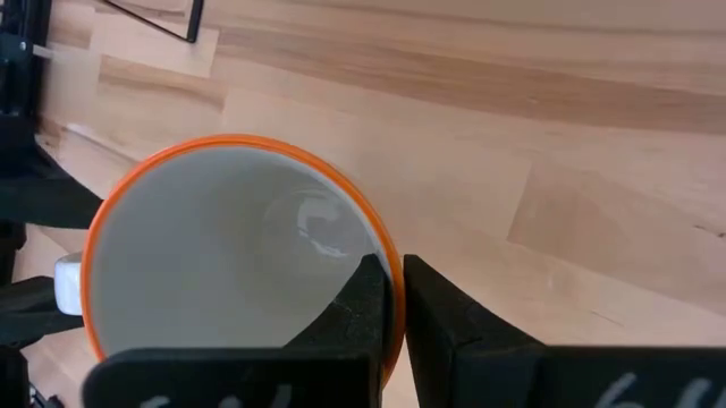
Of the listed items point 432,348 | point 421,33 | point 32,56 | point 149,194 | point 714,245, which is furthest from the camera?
point 32,56

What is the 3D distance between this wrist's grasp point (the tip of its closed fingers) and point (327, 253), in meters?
0.041

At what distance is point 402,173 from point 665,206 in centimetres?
13.4

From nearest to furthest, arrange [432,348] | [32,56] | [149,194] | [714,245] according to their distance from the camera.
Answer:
[432,348] < [149,194] < [714,245] < [32,56]

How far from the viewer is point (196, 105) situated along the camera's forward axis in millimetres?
326

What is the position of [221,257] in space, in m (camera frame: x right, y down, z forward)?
(-0.050, 0.018, 0.131)

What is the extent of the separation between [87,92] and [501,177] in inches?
18.12

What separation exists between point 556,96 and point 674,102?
0.163ft

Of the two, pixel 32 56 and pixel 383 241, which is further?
pixel 32 56

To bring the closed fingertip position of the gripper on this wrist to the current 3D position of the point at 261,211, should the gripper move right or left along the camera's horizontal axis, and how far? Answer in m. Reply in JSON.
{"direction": "left", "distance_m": 0.047}

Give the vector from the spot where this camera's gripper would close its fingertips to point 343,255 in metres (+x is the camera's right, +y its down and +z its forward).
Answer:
(-0.017, 0.000, 0.031)

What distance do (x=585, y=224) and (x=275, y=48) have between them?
0.805ft

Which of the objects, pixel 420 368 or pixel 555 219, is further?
pixel 555 219

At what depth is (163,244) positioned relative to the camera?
113 mm

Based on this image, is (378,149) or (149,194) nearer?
(149,194)

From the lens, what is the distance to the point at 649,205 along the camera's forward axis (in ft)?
0.567

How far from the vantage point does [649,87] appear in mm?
173

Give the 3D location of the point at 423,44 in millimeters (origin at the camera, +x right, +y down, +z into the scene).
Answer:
(40, -101, 226)

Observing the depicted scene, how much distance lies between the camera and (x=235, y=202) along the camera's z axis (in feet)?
0.418

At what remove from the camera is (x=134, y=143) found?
0.371 metres

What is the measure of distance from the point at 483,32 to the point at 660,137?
0.106 meters

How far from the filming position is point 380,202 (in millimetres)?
240

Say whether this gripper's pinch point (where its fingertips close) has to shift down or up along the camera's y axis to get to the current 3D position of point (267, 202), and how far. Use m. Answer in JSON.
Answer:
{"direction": "up", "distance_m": 0.020}

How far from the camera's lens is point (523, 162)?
19.9 centimetres

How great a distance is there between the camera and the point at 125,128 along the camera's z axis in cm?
37.9

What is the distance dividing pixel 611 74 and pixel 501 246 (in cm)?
10.2

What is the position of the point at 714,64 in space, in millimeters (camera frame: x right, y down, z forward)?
(159, -64, 163)
